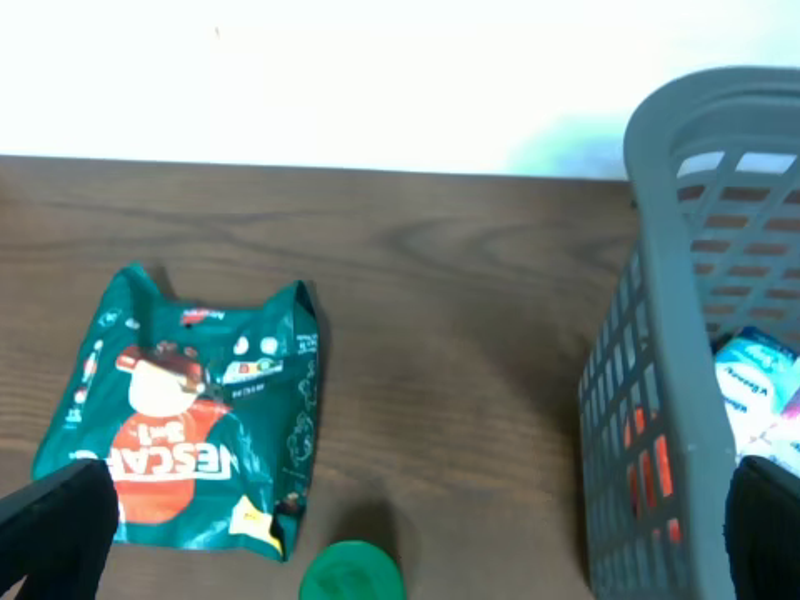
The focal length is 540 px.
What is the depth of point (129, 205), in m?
0.609
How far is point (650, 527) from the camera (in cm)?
26.0
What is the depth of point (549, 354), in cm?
49.7
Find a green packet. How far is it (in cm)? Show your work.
Position in the image: (190, 399)
Edges: (64, 395), (316, 423)
Size in pixels = sqrt((316 - 64)^2 + (423 - 395)^2) = 254 px
Real size ≈ 19.3 cm
Distance = focal length * real size / size in pixels = 540 * 19.3 / 254 = 41.0 cm
